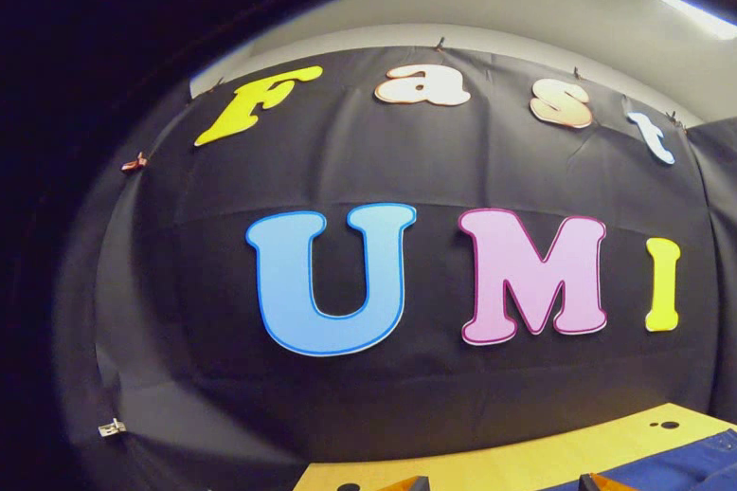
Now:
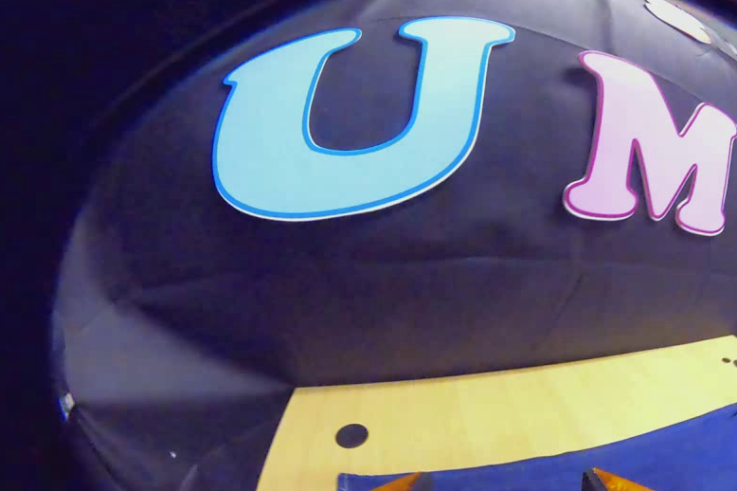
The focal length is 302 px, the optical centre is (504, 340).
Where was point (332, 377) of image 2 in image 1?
[334, 457]
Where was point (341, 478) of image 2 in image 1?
out of view
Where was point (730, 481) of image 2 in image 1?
out of view
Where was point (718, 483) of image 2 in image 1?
out of view
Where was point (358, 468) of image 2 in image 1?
out of view
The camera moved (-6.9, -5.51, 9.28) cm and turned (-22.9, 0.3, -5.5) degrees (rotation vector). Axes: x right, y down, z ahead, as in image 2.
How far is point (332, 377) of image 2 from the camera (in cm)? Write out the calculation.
Same point in image 1: (334, 457)
Lens distortion: too large to triangulate
Depth by eye ~ 47.1 cm
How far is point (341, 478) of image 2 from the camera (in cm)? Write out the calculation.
Same point in image 1: out of view, so can't triangulate
Depth by eye ~ 31.9 cm
